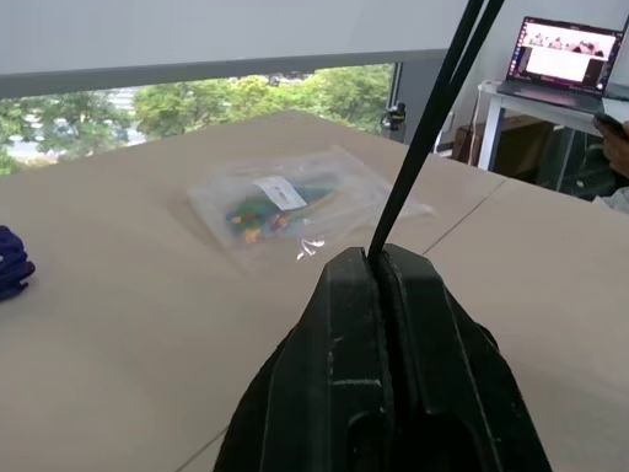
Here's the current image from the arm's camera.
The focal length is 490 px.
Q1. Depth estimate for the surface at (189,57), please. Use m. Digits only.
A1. 0.804

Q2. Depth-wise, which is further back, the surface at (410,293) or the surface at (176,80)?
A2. surface at (176,80)

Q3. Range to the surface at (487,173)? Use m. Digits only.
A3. 0.645

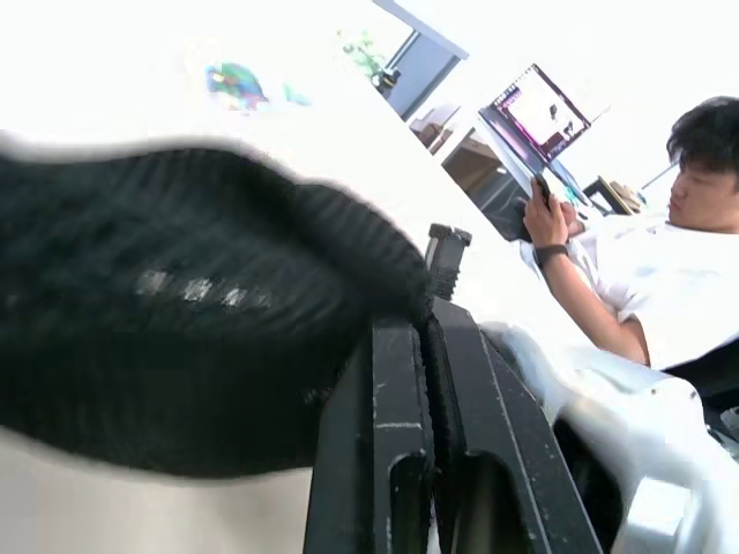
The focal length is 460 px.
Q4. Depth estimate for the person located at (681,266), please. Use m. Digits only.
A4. 0.843

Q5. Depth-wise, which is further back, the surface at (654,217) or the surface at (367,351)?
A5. surface at (654,217)

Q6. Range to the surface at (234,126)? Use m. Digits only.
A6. 0.356

